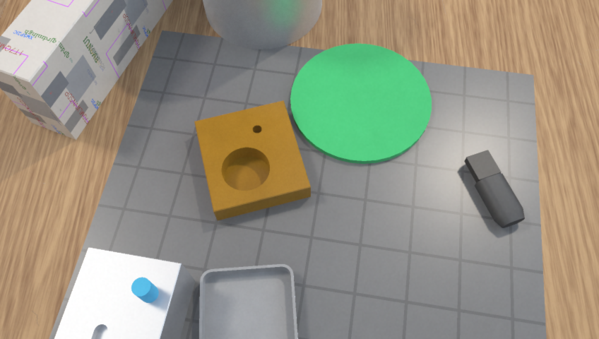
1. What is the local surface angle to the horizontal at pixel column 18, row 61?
0 deg
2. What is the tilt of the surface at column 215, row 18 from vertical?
0 deg
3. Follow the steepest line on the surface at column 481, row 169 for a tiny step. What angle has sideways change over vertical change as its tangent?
90 deg
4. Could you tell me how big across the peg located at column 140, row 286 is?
1 cm
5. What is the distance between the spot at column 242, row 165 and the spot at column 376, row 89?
11 cm
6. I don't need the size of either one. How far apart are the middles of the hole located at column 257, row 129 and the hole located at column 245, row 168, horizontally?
3 cm
